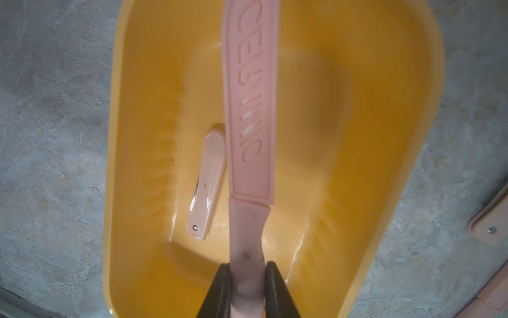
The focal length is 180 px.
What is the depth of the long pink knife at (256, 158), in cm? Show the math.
Real span ~ 1.9 cm
Edge pixels: (227, 158), (274, 159)
Span in the image = sqrt((274 - 227)**2 + (159 - 158)**2) = 47 px
Distance = focal length * real span / span in the image = 180 * 1.9 / 47 = 7.3 cm
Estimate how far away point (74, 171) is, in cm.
19.8
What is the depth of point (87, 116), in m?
0.18
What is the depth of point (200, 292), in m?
0.19
